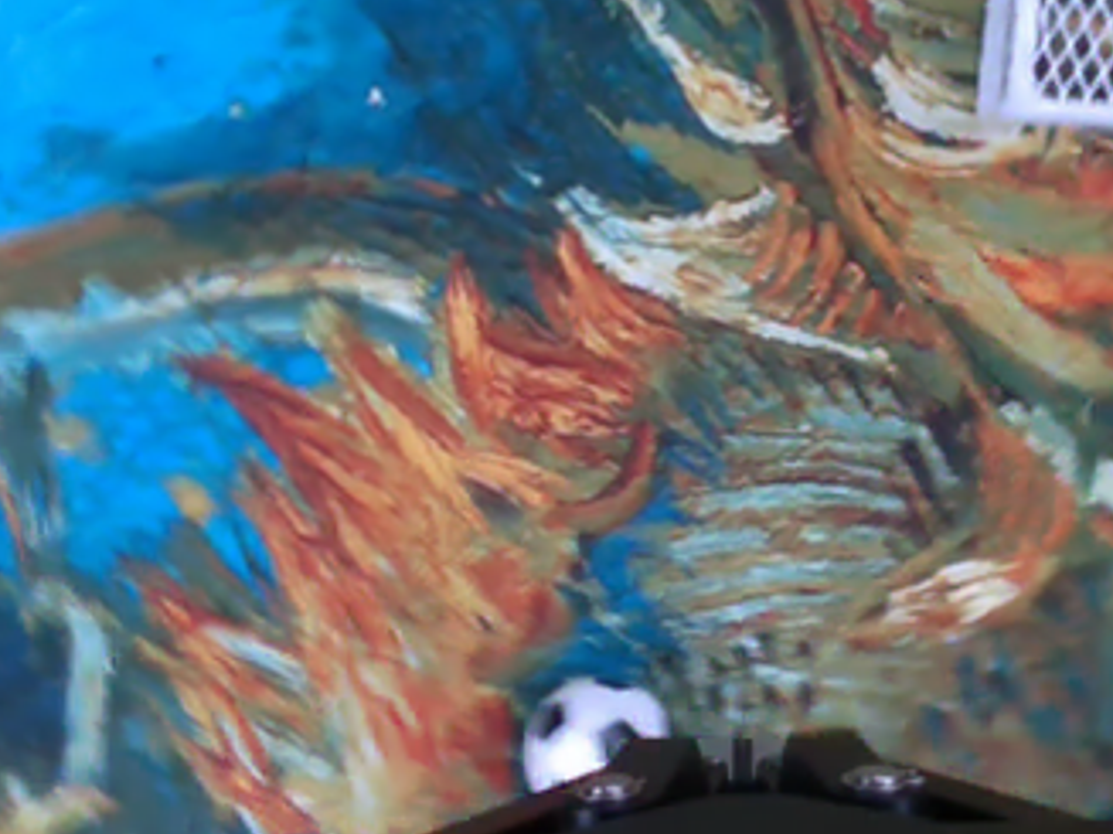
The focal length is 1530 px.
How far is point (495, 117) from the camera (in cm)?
38.1
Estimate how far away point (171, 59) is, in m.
0.384
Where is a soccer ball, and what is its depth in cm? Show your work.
Location: (593, 716)
Edges: (521, 758), (644, 693)
Apparent size = sqrt((644 - 521)**2 + (758 - 693)**2) = 139 px
True size ~ 3.3 cm
Distance from the camera = focal length * true size / apparent size = 1530 * 3.3 / 139 = 36.3 cm
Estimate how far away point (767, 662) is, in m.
0.389
